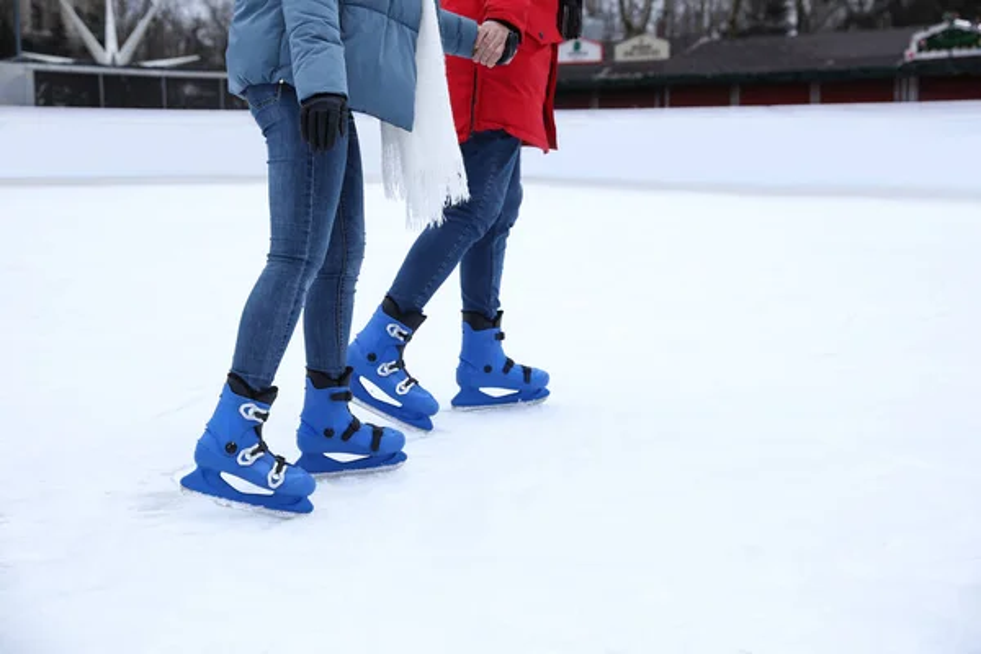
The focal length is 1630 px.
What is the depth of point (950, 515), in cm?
336.4
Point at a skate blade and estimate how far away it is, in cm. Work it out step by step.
Position in the image: (229, 501)
Endpoints: (174, 481), (308, 514)
Size in pixels = √((308 - 174)² + (514 - 481)²) = 138 px
Actual size ≈ 28.3 cm
Depth = focal length × actual size / size in pixels = 1630 × 28.3 / 138 = 334.3 cm
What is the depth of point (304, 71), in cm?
308.3
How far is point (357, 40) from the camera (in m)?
3.242
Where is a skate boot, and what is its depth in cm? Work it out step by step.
Position in the image: (246, 456)
Endpoints: (218, 401), (277, 512)
Size in pixels = √((277 - 218)² + (512 - 401)²) = 126 px
Actual size ≈ 25.6 cm
Depth = focal length × actual size / size in pixels = 1630 × 25.6 / 126 = 331.2 cm
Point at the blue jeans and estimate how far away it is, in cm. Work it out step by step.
Position in the image: (304, 244)
Endpoints: (265, 388), (295, 90)
Size in pixels = √((295 - 265)² + (388 - 90)²) = 300 px
Actual size ≈ 60.1 cm
Depth = focal length × actual size / size in pixels = 1630 × 60.1 / 300 = 326.5 cm
